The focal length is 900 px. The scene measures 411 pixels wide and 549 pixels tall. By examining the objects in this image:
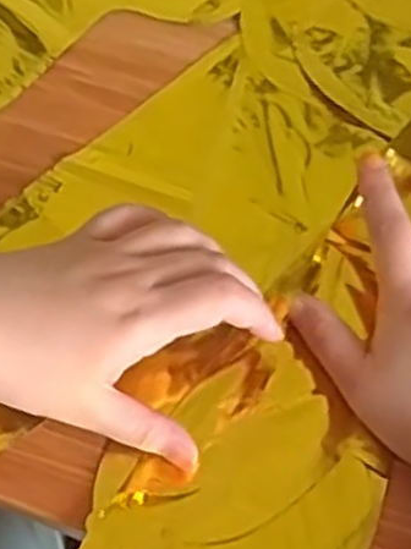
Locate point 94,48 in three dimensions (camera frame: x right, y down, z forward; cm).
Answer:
(-6.4, -12.9, 52.8)

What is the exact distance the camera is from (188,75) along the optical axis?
0.521 m

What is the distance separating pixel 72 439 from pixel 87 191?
14.2cm

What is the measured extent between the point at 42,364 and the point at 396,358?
0.155 meters

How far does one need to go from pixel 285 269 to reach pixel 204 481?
0.113 meters

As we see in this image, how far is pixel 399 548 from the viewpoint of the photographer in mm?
393

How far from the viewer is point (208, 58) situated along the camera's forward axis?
527mm

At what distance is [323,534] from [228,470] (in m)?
0.050

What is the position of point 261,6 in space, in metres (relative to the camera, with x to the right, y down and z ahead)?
(0.031, -0.154, 0.544)

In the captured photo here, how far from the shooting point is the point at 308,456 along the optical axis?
16.23 inches

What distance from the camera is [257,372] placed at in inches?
17.05

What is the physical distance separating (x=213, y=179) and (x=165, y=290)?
0.119m

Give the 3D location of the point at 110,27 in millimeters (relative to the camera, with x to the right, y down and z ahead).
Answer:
(-56, -143, 536)

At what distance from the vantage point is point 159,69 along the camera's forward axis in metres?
0.523

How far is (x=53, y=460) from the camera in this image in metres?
0.406

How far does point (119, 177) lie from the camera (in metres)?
0.489

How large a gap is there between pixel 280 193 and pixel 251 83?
7.4cm

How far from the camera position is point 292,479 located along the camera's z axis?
407 mm
